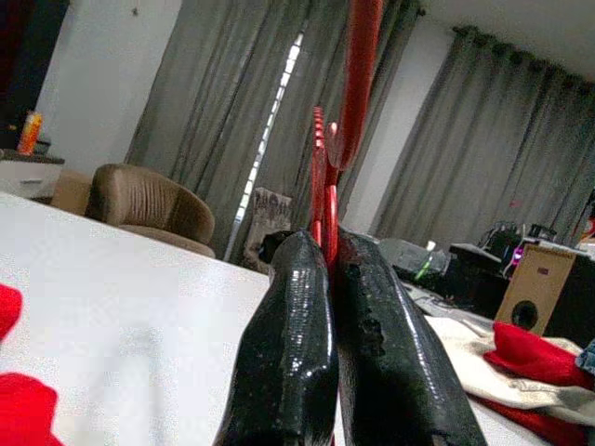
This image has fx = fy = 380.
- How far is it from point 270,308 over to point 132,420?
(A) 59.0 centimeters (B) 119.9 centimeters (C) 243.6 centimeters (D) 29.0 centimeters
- D
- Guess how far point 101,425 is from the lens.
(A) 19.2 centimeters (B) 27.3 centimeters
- B
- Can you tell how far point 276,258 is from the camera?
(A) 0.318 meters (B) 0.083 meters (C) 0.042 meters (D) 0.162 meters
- B
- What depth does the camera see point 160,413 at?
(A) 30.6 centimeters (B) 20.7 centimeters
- A
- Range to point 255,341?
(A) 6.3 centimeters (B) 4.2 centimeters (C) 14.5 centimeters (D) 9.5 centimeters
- A
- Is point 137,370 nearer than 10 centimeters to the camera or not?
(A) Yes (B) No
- B
